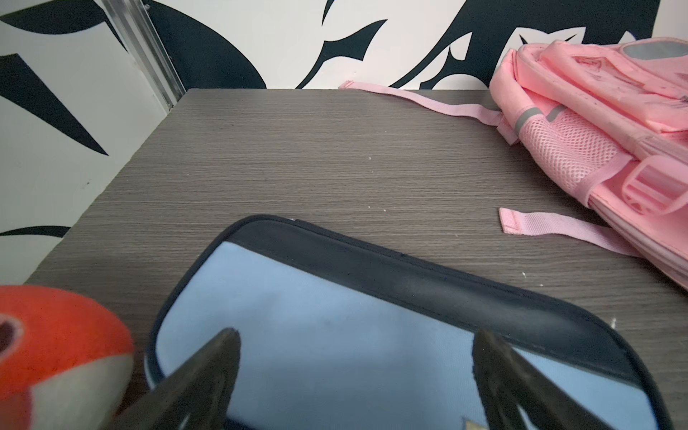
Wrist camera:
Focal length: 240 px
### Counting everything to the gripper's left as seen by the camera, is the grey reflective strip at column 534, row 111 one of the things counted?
No.

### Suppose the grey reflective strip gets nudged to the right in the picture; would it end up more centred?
No.

